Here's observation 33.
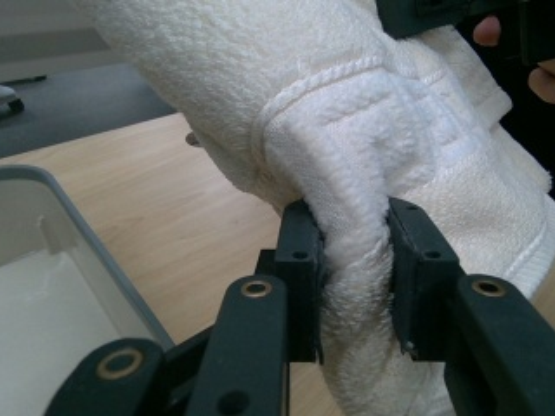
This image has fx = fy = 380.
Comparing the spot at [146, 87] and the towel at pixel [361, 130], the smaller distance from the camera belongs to the towel at pixel [361, 130].
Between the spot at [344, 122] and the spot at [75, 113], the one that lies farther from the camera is the spot at [75, 113].
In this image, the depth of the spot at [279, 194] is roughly 12 centimeters.
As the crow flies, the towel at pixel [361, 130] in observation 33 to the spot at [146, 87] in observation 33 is 204 centimeters.
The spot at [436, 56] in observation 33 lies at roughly 18 centimeters from the camera.
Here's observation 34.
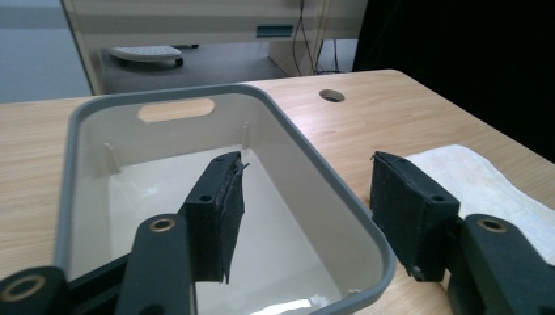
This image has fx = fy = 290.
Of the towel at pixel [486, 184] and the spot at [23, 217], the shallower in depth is the spot at [23, 217].
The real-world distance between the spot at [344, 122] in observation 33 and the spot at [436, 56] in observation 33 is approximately 12 centimeters.
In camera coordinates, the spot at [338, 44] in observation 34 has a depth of 178 centimeters.
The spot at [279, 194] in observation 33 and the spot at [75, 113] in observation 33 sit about 183 centimeters from each other.
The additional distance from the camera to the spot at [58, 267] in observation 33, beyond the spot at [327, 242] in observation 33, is 25 centimeters.
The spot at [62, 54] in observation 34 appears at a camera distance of 111 centimeters.
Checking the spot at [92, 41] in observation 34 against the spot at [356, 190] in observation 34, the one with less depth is the spot at [356, 190] in observation 34.
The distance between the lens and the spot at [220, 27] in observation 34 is 135 centimeters.
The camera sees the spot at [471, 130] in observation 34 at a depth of 50 centimeters.
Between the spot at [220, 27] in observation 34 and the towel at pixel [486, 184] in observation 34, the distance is 132 centimeters.
